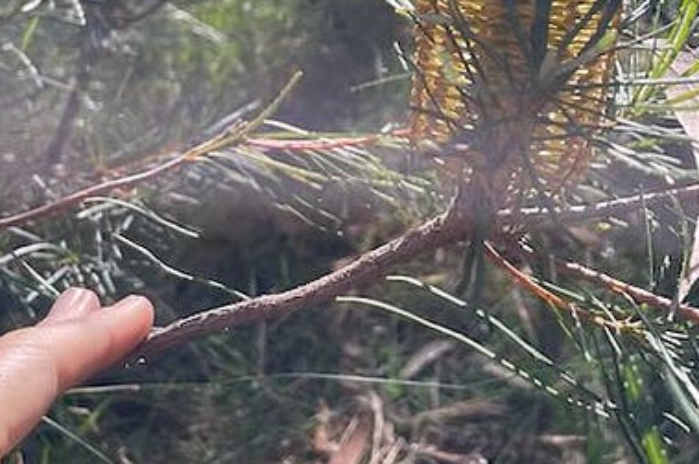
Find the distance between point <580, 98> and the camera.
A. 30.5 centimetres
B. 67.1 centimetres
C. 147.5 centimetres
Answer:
B.
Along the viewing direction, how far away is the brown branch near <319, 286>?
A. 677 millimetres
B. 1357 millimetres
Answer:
A.
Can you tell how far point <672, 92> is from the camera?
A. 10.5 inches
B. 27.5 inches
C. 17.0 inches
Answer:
B.
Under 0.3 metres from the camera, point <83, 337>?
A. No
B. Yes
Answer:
A.
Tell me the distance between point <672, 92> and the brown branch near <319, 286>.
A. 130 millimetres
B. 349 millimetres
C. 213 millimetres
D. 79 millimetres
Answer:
A.
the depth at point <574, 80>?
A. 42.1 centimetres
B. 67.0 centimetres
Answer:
B.
